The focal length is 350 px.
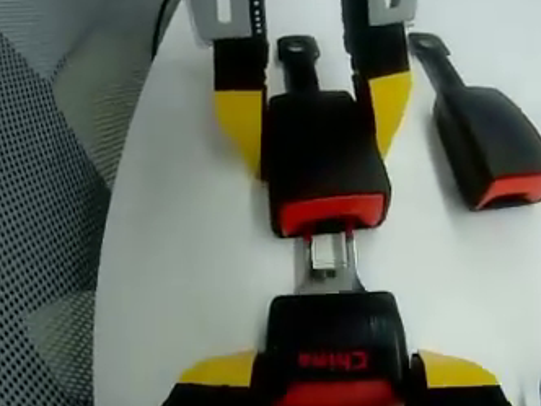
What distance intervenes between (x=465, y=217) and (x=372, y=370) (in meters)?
0.101

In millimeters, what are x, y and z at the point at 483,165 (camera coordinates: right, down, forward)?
(98, -18, 138)

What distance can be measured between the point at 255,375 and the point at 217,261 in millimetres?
72

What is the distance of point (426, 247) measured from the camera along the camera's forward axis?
15.3 centimetres

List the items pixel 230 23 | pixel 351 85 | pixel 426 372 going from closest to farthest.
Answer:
1. pixel 426 372
2. pixel 230 23
3. pixel 351 85

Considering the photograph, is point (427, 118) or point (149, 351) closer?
point (149, 351)

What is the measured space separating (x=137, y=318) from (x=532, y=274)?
0.649ft

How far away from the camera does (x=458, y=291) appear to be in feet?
0.459

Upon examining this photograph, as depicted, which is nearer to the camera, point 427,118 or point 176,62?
point 427,118

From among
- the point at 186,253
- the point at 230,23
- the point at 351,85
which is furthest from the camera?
the point at 351,85

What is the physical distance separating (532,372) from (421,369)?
81 millimetres

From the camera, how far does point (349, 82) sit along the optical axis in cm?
20.7

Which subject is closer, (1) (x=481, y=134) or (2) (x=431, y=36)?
(1) (x=481, y=134)

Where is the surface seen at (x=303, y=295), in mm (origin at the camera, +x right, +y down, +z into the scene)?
(12, 35, 127)

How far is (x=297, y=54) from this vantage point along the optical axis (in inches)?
8.25

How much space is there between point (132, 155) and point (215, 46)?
0.099 meters

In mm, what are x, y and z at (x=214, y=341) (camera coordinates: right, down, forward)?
(-26, 59, 139)

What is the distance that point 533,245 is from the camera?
0.481 ft

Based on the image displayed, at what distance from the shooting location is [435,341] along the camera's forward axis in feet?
0.422

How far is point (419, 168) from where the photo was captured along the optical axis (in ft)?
0.575

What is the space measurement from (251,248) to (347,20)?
0.112 meters

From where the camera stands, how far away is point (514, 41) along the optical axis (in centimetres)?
23.2

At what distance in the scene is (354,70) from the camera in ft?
0.474
